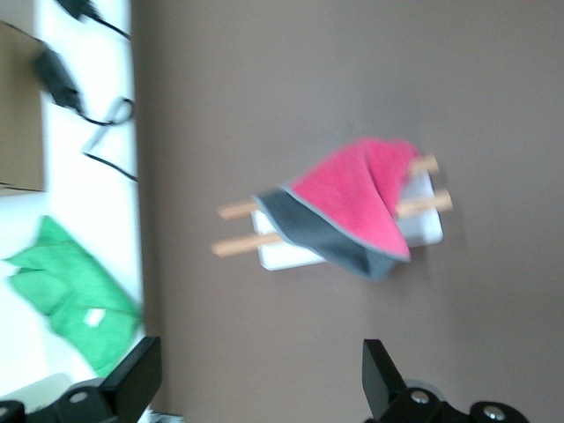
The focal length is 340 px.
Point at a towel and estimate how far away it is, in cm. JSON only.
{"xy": [336, 211], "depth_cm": 32.2}
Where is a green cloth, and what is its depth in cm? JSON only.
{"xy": [59, 278], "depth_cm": 59.2}
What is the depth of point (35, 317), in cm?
61.9
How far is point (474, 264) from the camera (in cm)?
39.3
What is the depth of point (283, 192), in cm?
37.4
